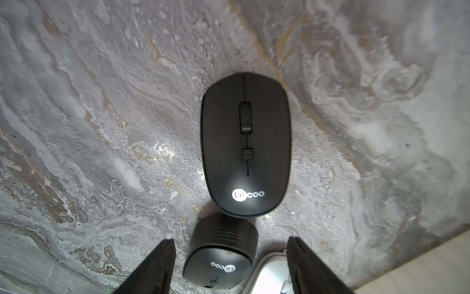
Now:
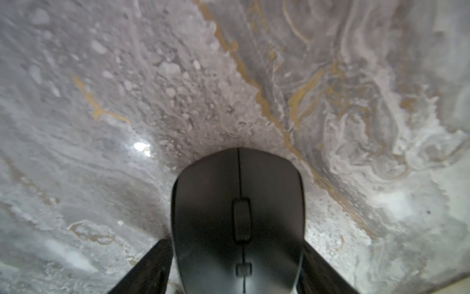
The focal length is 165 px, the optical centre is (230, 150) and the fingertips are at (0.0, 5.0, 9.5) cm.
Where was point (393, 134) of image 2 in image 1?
[357, 69]
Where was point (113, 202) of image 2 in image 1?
[160, 126]
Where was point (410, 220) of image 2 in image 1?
[392, 154]
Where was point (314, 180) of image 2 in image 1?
[301, 110]
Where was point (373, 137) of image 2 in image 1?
[342, 71]
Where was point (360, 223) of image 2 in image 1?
[346, 154]
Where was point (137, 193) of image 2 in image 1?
[176, 119]
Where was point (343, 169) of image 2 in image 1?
[323, 100]
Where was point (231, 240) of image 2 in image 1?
[238, 131]
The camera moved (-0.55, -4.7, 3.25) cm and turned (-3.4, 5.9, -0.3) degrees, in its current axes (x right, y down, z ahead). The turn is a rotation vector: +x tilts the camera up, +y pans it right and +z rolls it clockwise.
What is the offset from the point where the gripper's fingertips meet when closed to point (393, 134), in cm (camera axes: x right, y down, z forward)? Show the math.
Match in image 1: (357, 69)
Lens distortion: small, but non-square pixels can throw off triangulation
Depth by eye: about 7.6 cm
Right of the camera = (x - centre x) * depth / focal length = (393 - 230) * 7.6 / 165 = 7.5 cm
Down from the camera = (y - centre y) * depth / focal length = (134 - 150) * 7.6 / 165 = -0.7 cm
From the fingertips = (right, down, depth) - fingertips = (7.5, -0.7, 7.6) - (0.0, 5.0, 9.5) = (7.5, -5.7, -1.9) cm
Between the fingers? no
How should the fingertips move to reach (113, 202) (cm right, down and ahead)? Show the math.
Match in image 1: (160, 126)
Lens distortion: small
Without the rotation = (160, 126) rotated by (3.4, -5.9, 0.3) degrees = (138, 114)
Shift in y = 114 - 202 = -88 px
Pixels from centre = 114 - 150 = -36 px
Depth = (focal length * move down - pixels from centre * move ahead) / shift = (165 * (-4.7) - (-36) * 3.25) / (-88) = (-775.5 - (-117)) / (-88) = -658.5 / (-88) = 7.5 cm
Right of the camera: about -5.3 cm
Down from the camera: about 2.2 cm
From the fingertips = (right, down, depth) - fingertips = (-5.3, 2.2, 7.5) - (0.0, 5.0, 9.5) = (-5.3, -2.8, -2.0) cm
Between the fingers? no
